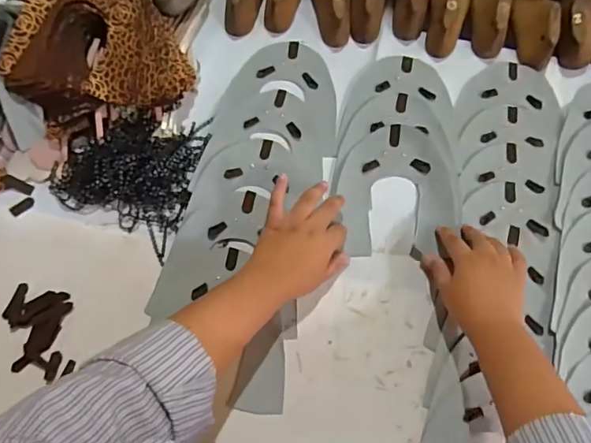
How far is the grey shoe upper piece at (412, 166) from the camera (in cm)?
55.3
